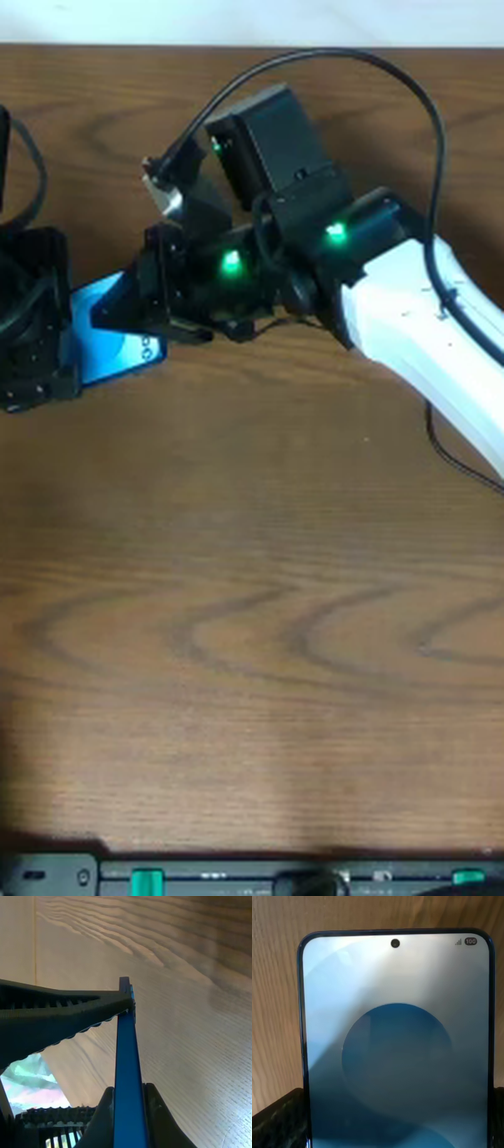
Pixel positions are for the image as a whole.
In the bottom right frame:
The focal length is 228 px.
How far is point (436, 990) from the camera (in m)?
0.081
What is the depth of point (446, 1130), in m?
0.089
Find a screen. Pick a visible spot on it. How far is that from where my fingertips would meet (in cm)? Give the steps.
Where the fingertips would meet: pixel (392, 1102), depth ≈ 9.5 cm
Screen: pixel (396, 1001), depth ≈ 8.3 cm
Forward = object depth − fingertip depth = 8.3 − 9.5 = -1.2 cm
Right of the fingertips ≈ 0.2 cm
Down from the fingertips ≈ -4.1 cm
Total distance = √(forward² + right² + down²) = √((-1.2)² + 0.2² + (-4.1)²) = 4.3 cm
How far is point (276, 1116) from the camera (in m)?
0.073
